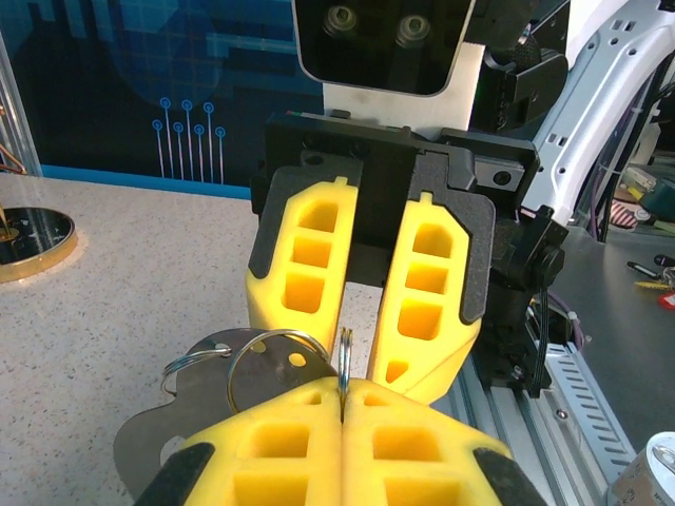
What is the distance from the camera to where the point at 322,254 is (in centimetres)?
11.6

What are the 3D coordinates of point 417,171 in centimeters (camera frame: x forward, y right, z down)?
(12.6, 2.4, -2.5)

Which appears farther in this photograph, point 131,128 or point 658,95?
point 131,128

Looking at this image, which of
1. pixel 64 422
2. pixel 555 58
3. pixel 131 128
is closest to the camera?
pixel 555 58

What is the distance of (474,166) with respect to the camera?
0.430 ft

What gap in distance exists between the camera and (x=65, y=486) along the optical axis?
11.12 inches

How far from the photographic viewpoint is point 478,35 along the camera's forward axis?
10.1 cm

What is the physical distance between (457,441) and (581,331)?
49.8 centimetres

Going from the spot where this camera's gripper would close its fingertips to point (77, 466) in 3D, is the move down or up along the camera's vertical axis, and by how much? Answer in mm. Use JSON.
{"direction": "down", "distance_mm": 121}

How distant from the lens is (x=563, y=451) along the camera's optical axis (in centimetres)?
34.2

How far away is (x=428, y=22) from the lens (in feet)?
0.33

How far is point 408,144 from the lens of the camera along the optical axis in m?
0.13

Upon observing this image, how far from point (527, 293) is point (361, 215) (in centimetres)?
33.1

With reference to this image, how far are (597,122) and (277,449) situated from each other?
1.305ft

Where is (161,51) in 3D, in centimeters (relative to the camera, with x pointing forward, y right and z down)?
(64.4, -27.8, -31.9)

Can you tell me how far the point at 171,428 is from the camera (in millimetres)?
104

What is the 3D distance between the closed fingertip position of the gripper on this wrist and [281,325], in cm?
2.5

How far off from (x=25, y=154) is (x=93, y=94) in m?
0.18

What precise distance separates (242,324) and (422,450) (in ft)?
1.27

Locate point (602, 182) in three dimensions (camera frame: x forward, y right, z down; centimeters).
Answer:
(67.7, 44.1, -11.6)

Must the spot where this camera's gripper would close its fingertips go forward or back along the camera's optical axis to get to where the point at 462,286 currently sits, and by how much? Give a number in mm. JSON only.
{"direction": "forward", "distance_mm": 17}

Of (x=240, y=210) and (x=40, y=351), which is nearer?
(x=40, y=351)

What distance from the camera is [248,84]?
66.2cm

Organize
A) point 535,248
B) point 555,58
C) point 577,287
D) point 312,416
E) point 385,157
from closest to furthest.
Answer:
point 312,416, point 385,157, point 555,58, point 535,248, point 577,287

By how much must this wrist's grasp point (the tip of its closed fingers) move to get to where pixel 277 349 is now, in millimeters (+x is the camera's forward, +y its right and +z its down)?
(6, -16, -11)

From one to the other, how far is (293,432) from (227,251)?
1.646ft
